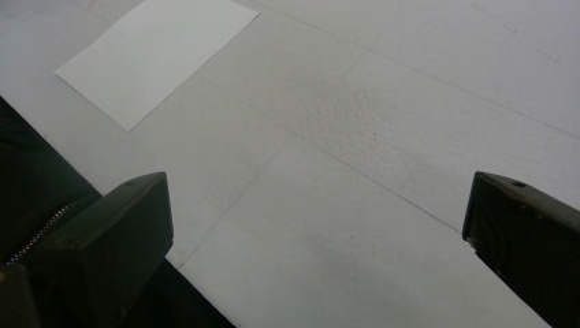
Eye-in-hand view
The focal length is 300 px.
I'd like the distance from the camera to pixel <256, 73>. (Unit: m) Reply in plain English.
In this image, the depth of pixel <256, 73> is roughly 0.228 m.
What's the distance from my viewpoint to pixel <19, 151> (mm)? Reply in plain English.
In camera coordinates, pixel <19, 151> has a depth of 216 mm.
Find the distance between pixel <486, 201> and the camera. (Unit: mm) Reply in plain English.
The distance between the lens and pixel <486, 201> is 81 mm.
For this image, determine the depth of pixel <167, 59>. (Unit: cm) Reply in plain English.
Measured from the camera, pixel <167, 59> is 24.5 cm away.
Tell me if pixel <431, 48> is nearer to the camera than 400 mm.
Yes.
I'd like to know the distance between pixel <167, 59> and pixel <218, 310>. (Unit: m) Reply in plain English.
Measured in 3D, the distance from pixel <167, 59> to pixel <218, 310> is 0.197 m.
